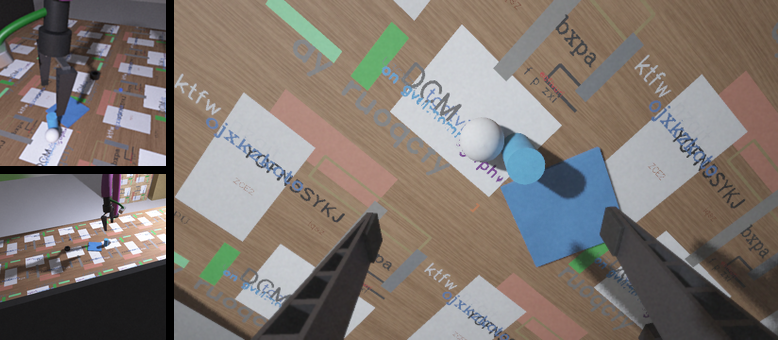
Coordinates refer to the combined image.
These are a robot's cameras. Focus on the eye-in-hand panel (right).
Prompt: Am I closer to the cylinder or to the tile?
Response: The cylinder.

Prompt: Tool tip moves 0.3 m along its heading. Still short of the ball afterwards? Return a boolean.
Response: False

